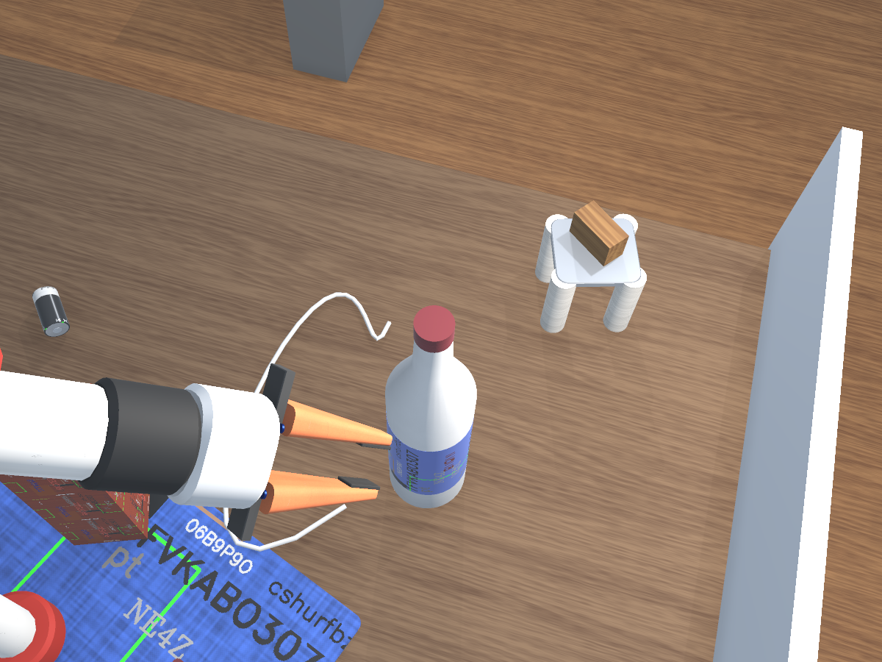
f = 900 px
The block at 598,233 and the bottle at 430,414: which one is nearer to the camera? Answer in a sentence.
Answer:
Between the block at 598,233 and the bottle at 430,414, the one more in the foreground is the bottle.
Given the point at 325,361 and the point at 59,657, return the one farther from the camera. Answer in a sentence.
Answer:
Of the point at 325,361 and the point at 59,657, the one farther from the camera is the point at 325,361.
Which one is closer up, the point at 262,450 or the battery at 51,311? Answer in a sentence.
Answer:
Out of the point at 262,450 and the battery at 51,311, closest to the camera is the point at 262,450.
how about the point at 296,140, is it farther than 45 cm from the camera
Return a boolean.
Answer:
true
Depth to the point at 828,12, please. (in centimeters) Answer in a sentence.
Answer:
The point at 828,12 has a depth from the camera of 245.5 cm.
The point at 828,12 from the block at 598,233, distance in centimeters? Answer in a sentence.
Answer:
The distance separating the point at 828,12 and the block at 598,233 is roughly 195.4 cm.
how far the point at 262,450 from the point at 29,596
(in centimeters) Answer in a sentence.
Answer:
The direct distance between the point at 262,450 and the point at 29,596 works out to 49.2 cm.
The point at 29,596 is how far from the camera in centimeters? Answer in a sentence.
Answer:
The camera is separated from the point at 29,596 by 79.7 cm.
